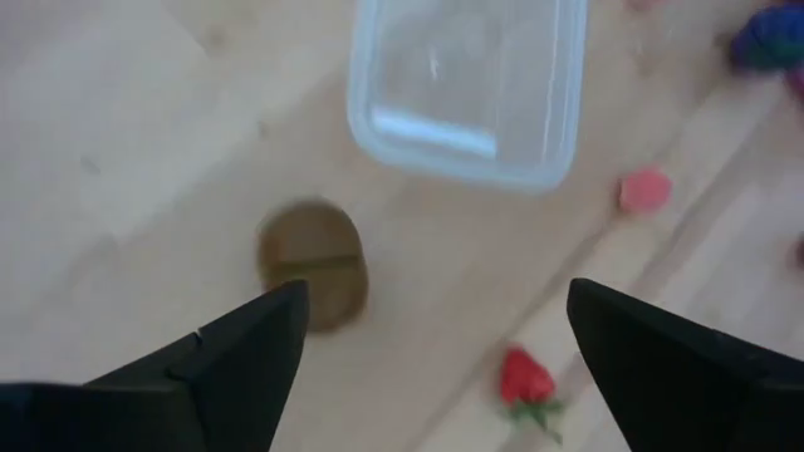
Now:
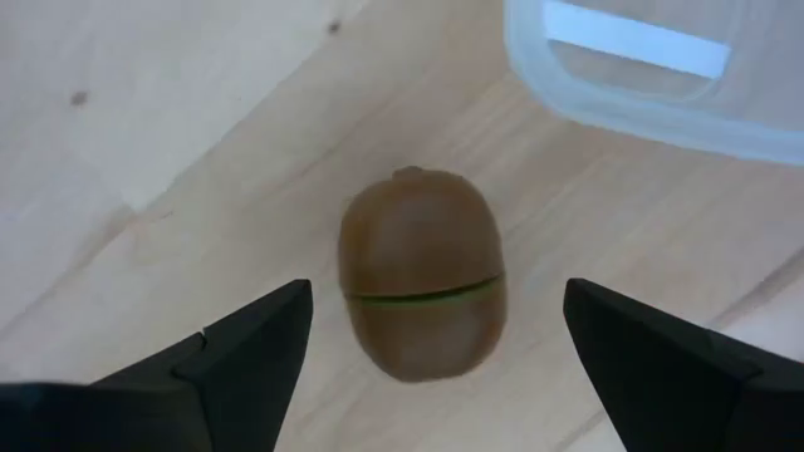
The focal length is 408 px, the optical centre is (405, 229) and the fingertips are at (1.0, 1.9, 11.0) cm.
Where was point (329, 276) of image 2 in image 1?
[251, 281]
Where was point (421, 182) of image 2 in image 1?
[311, 210]
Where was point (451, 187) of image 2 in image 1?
[331, 212]
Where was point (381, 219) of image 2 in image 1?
[286, 235]
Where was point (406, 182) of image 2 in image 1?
[302, 210]
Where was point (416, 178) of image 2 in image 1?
[308, 208]
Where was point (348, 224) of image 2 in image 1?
[263, 240]
